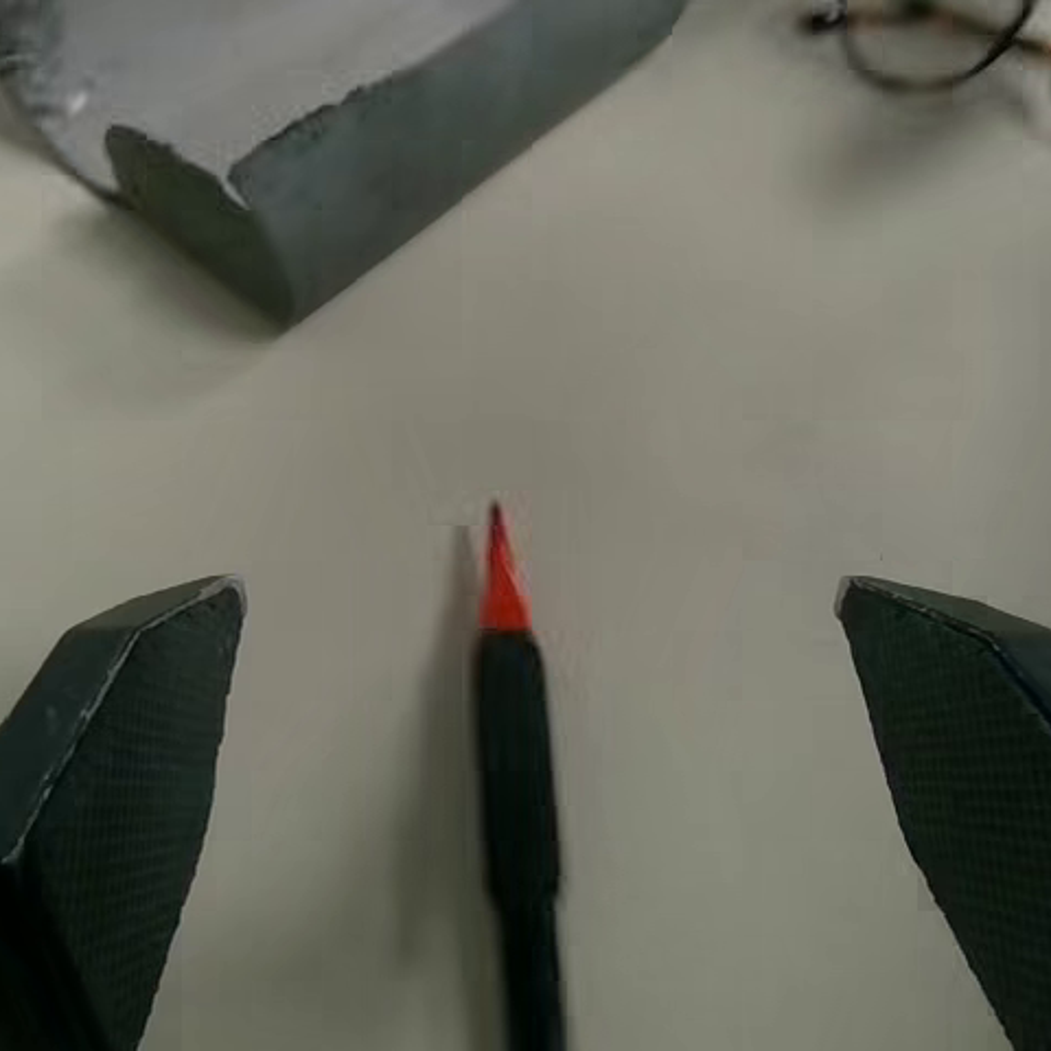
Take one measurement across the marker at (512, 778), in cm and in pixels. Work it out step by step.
Physical span ≈ 1.1 cm
Endpoints: (481, 781), (553, 775)
Apparent span = √((553 - 481)² + (781 - 775)²) = 72 px
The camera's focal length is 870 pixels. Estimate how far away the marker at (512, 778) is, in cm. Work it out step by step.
Depth = focal length · physical span / apparent span = 870 · 1.1 / 72 = 13.3 cm
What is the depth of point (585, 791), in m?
0.143
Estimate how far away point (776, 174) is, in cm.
22.8
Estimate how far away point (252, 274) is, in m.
0.184
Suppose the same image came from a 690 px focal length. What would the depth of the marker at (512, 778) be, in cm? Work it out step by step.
Depth = focal length · physical span / apparent span = 690 · 1.1 / 72 = 10.5 cm
